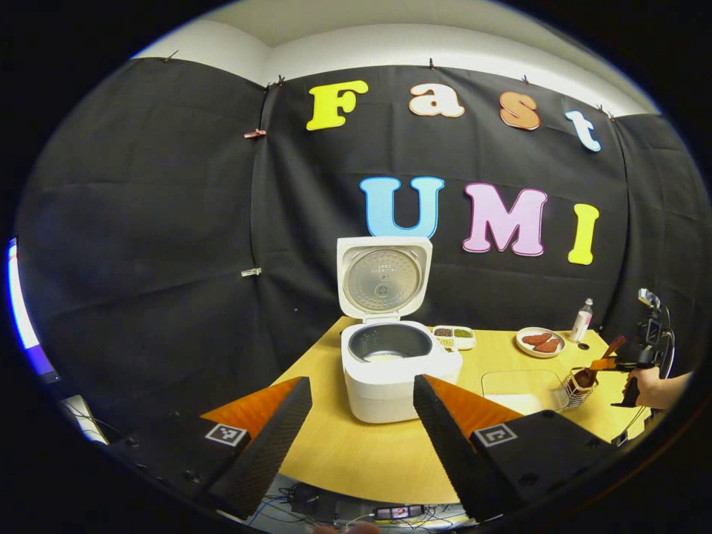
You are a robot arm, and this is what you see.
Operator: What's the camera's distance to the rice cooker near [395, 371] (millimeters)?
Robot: About 375 millimeters
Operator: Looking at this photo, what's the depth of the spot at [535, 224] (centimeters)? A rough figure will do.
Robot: About 70 centimeters
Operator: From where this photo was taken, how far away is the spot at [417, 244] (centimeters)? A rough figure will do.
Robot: About 55 centimeters
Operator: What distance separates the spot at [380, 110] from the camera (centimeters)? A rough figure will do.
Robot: About 79 centimeters
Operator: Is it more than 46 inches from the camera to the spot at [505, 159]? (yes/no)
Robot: No
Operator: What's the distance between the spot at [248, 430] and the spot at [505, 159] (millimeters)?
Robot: About 1044 millimeters
